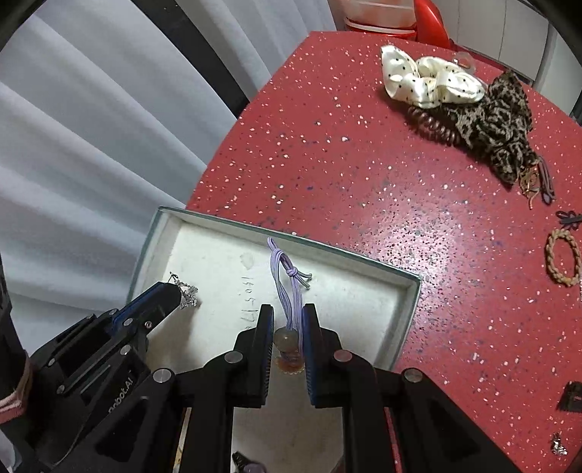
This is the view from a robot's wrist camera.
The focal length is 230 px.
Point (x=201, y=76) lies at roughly 12.2 inches from the camera.
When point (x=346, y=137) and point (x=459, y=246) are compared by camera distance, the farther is point (x=346, y=137).
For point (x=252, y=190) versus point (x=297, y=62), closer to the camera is point (x=252, y=190).
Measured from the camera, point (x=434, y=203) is 5.8 inches away.
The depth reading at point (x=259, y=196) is 7.6 inches.
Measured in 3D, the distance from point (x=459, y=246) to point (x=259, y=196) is 6.3 inches.
